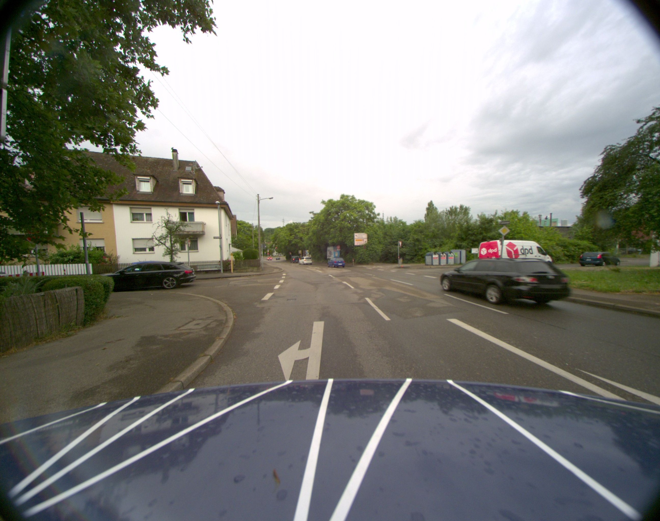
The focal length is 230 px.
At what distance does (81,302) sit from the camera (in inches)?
193

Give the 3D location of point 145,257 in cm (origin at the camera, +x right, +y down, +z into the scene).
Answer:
(-1744, -48, 2168)

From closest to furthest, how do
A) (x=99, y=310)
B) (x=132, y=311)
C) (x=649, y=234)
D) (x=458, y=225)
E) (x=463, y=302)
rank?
(x=99, y=310), (x=132, y=311), (x=463, y=302), (x=649, y=234), (x=458, y=225)

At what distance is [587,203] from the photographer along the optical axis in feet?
38.1

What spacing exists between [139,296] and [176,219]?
1518 centimetres

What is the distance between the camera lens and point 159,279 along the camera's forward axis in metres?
12.1

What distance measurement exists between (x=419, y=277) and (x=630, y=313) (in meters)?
10.9

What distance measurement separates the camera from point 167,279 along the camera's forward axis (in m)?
12.3

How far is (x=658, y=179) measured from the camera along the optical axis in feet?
30.3

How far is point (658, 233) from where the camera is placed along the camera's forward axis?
8992 mm

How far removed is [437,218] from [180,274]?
134ft

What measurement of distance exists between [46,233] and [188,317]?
3594 millimetres

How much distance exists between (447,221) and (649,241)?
113ft

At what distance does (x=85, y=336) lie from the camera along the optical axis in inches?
193

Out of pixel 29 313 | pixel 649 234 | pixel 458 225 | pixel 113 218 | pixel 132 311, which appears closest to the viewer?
pixel 29 313

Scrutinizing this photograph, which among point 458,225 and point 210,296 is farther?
point 458,225

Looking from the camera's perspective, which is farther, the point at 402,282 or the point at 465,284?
the point at 402,282

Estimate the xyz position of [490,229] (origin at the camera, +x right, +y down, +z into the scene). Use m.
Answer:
(24.13, -5.08, 35.23)

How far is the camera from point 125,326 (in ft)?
18.4

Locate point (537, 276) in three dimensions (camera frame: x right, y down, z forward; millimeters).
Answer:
(5676, 384, 6387)

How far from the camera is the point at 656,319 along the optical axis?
18.6 ft

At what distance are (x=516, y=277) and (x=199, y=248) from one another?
24.9m
